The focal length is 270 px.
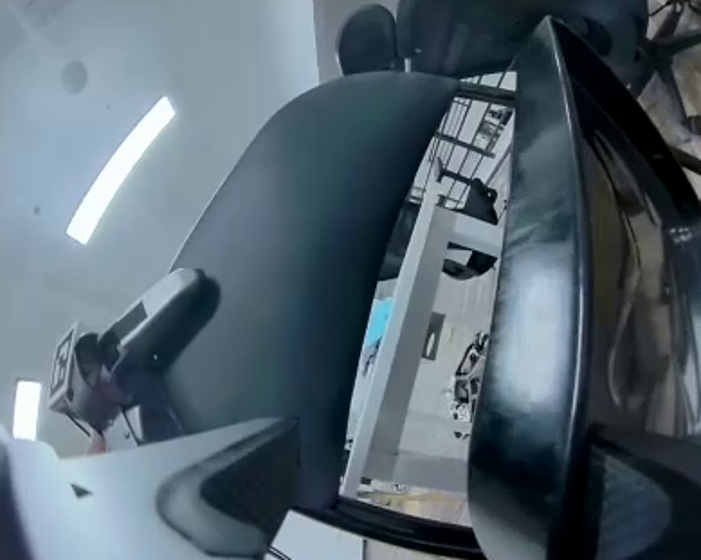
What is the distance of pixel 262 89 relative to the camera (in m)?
2.979

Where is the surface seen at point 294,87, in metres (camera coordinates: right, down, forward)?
(-0.732, -2.203, 2.841)

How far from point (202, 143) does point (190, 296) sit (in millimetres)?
4128

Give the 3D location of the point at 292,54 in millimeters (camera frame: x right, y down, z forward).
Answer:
(-711, -2321, 2435)

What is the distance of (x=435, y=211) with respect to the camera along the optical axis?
52.5 centimetres

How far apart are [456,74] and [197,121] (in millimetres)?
3559

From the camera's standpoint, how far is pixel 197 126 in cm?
315.5

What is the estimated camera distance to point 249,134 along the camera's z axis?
376.7cm

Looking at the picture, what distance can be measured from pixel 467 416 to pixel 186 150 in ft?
13.648

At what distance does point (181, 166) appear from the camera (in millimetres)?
3249

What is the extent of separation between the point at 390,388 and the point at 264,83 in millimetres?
3697

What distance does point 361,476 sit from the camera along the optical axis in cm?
37.1

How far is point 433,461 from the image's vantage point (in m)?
0.408

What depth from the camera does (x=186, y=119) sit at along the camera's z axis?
115.90 inches

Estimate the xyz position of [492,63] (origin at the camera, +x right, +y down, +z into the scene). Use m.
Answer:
(0.404, -0.692, 0.642)

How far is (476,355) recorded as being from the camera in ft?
5.207
